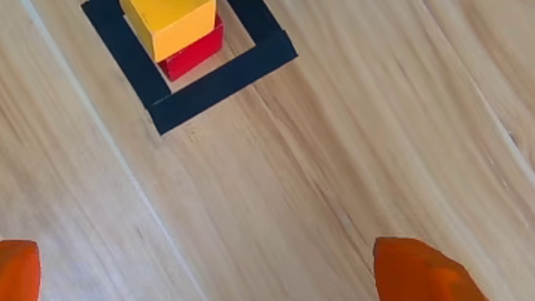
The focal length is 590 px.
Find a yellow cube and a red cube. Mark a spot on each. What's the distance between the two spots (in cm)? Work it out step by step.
Yellow cube: pixel (166, 2), depth: about 29.8 cm
Red cube: pixel (209, 43), depth: about 35.3 cm
Offset in the image plane: about 2.5 cm
Depth offset = 35.3 - 29.8 = 5.5 cm
Total distance = sqrt(offset in the image plane^2 + depth offset^2) = sqrt(2.5^2 + 5.5^2) = 6.0 cm
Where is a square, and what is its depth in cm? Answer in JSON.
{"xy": [170, 109], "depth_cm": 37.4}
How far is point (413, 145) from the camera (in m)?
0.368
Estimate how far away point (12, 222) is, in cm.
37.1
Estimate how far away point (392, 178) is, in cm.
36.7
